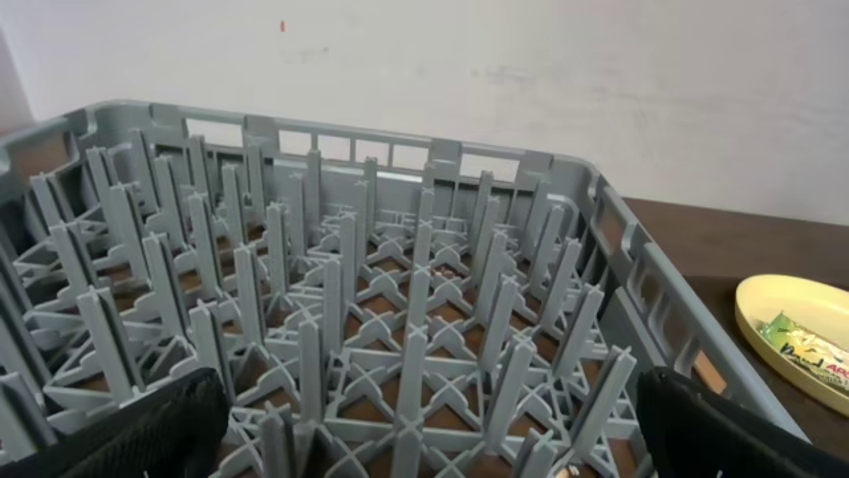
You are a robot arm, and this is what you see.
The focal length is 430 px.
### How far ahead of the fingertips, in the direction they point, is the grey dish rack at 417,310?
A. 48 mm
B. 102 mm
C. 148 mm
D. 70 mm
C

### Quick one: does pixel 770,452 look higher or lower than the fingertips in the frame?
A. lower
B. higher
A

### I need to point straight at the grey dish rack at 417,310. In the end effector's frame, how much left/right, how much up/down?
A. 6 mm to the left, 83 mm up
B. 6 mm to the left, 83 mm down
B

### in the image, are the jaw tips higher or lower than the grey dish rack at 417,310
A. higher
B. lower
B

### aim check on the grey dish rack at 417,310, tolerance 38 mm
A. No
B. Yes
A

